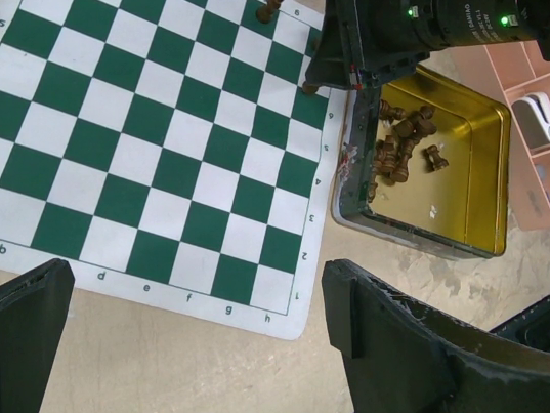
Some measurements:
1. What's the depth to the point at (385, 17)?
[A] 433 mm
[B] 218 mm
[C] 609 mm
[D] 307 mm
D
2. What's the range from the camera to the point at (72, 70)?
[A] 502 mm
[B] 345 mm
[C] 728 mm
B
3. Can you tell me which is farther away, the point at (276, 196) or the point at (47, 321)?
[A] the point at (47, 321)
[B] the point at (276, 196)
B
4. Is distance camera to the point at (280, 19) smaller than 600 mm?
[A] Yes
[B] No
A
5. i need the depth for the point at (83, 112)
[A] 164 mm
[B] 345 mm
B
6. How far back from the lens is the point at (68, 340)?
[A] 316 mm
[B] 148 mm
[C] 69 mm
[D] 32 mm
A
7. How far is the point at (68, 340) from the point at (83, 112)?
[A] 845 mm
[B] 181 mm
[C] 505 mm
[D] 302 mm
B
8. From the point at (72, 70), how far is the point at (385, 17)?
[A] 143 mm
[B] 740 mm
[C] 247 mm
[D] 427 mm
C
